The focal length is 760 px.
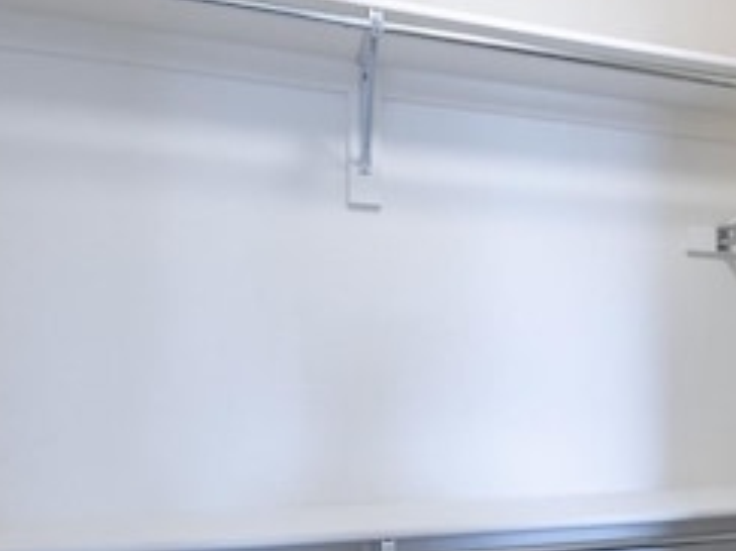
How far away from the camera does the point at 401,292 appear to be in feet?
5.61

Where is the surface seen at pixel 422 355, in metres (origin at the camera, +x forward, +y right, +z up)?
(1.69, 0.13, -0.18)

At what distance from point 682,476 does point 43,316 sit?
1.41 m

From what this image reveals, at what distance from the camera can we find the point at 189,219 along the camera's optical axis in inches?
66.9

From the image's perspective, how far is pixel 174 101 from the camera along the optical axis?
1.73 metres

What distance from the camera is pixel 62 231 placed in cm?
168

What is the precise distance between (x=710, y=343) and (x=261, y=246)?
1.07 meters

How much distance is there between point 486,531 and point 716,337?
0.84m

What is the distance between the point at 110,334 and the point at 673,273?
4.05ft

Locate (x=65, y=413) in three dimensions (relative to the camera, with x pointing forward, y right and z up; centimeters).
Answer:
(162, -54, -28)

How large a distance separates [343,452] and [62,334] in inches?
22.2

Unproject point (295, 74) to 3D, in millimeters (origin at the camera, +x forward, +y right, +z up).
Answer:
(1756, -119, 397)

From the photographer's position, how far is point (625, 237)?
1.78 meters

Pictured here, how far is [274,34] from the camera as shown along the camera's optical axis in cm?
167

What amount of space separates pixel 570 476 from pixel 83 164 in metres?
1.18

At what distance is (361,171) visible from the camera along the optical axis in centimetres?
172

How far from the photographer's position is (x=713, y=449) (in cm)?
173

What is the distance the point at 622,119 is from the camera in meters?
1.81
